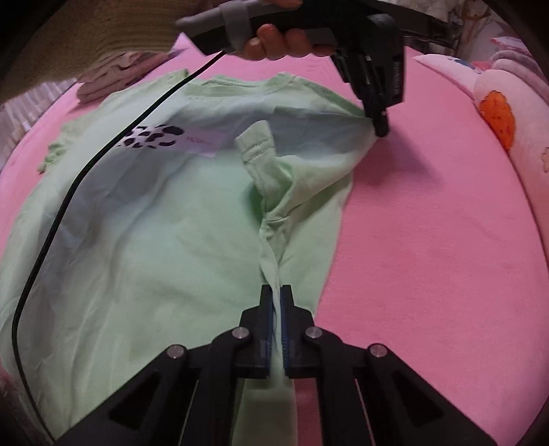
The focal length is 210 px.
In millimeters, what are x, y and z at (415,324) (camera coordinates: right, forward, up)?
(96, 111, -60)

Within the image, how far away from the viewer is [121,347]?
9.1 cm

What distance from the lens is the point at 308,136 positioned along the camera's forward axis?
0.179 metres

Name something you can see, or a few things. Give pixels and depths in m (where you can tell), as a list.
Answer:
- light green T-shirt [164,247]: 0.124 m
- black cable [69,191]
- pink bed cover [428,240]: 0.140 m

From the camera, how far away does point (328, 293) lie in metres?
0.119

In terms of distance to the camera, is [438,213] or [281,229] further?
[438,213]

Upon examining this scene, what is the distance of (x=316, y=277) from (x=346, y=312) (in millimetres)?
28

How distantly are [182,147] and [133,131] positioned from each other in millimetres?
89

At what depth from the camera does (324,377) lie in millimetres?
54

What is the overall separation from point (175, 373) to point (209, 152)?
165 millimetres

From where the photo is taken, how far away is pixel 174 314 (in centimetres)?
10.6

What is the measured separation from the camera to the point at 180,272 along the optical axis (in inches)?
4.62

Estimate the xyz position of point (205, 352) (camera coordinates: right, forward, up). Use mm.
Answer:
(-27, 70, -45)

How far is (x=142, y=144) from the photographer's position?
0.559ft

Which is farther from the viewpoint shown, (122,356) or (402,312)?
(402,312)

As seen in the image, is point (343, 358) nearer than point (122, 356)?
Yes

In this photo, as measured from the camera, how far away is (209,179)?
151 millimetres

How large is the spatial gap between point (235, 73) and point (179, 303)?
32.7cm
